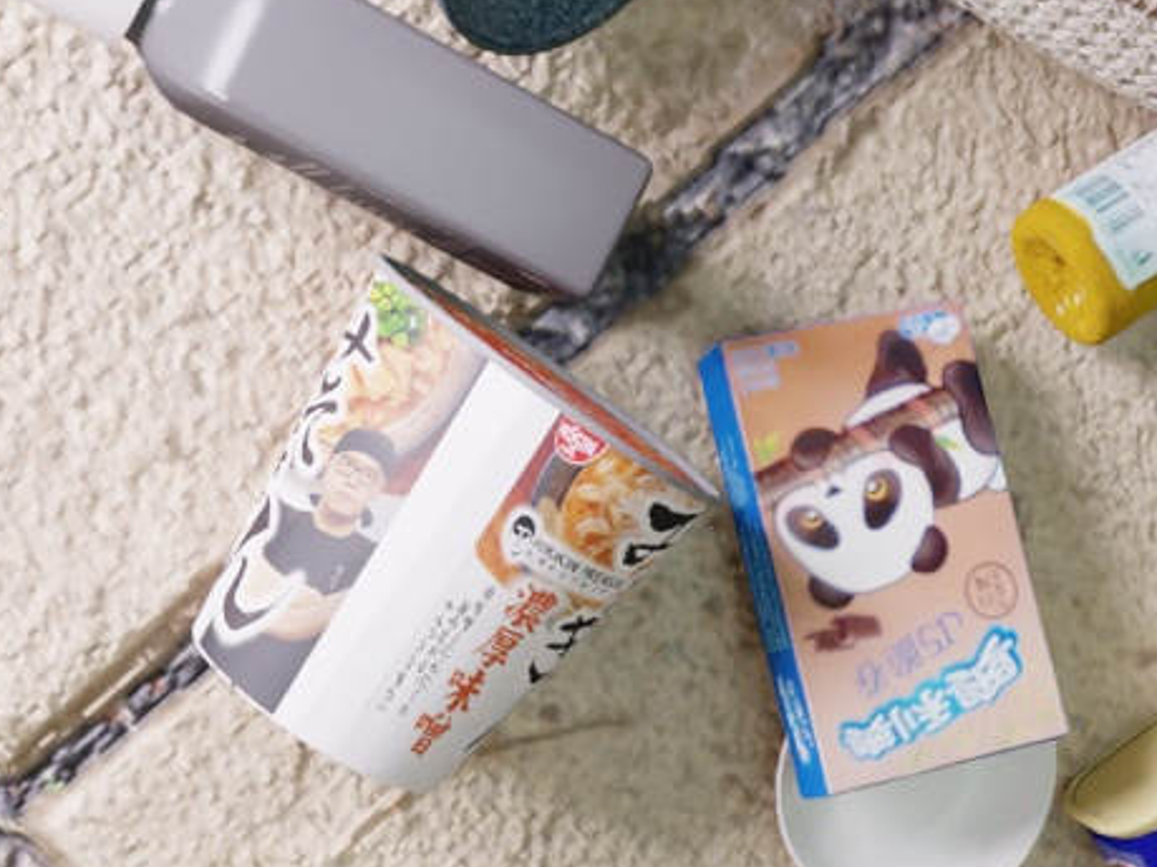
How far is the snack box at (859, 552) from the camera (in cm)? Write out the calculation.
Edges: (831, 321), (935, 773)
Real span ~ 15.2 cm
Span in pixels = sqrt((935 - 831)**2 + (773 - 321)**2) = 464 px
Focal length ~ 2310 px
Distance from the camera = focal length * real span / span in pixels = 2310 * 15.2 / 464 = 75.7 cm
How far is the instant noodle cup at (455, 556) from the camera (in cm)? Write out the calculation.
Edges: (554, 366), (286, 733)
Real span ~ 13.5 cm
Span in pixels = sqrt((554 - 286)**2 + (733 - 366)**2) = 454 px
Distance from the camera = focal length * real span / span in pixels = 2310 * 13.5 / 454 = 68.7 cm
